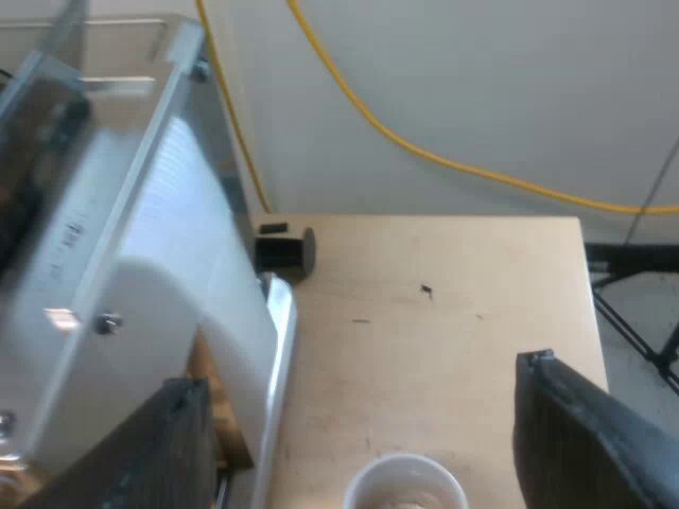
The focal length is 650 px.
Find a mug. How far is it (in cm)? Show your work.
Location: (406, 485)
Endpoints: (352, 481), (457, 481)
Span in the image = 457 - 352 = 105 px
Real span: about 7.0 cm
Depth = focal length * real span / span in the image = 650 * 7.0 / 105 = 43.3 cm
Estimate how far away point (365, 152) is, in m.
1.205
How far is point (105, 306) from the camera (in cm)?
26.5
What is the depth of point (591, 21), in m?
0.946
